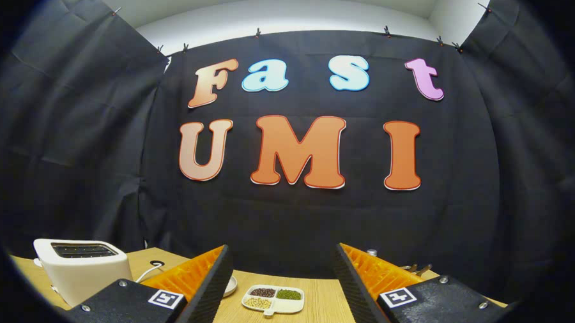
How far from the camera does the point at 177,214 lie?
96.8 centimetres

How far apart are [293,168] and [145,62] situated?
4.163 ft

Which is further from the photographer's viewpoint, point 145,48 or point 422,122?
point 145,48

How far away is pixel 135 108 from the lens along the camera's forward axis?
3.283ft

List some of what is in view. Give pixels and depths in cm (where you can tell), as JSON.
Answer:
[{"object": "small white divided dish", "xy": [274, 299], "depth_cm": 43.8}, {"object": "white toaster", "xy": [78, 265]}]

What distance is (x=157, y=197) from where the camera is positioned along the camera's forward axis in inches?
39.33

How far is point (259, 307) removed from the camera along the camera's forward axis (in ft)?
1.266

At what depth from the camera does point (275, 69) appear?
99.7 centimetres

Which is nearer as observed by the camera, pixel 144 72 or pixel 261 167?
pixel 261 167

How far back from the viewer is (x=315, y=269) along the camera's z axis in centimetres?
73.5

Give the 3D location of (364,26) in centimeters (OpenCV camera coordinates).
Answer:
(54.5, -109.1, 110.8)

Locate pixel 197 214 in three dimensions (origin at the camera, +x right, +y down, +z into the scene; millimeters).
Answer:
(-431, 291, 916)

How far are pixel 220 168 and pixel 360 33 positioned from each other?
3.868 ft

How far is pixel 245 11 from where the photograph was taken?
127.6 cm

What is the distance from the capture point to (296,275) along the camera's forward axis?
0.744 meters

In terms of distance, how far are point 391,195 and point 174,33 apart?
2.098 m

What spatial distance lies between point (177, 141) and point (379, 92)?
1063 mm

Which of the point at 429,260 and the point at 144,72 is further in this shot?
the point at 144,72
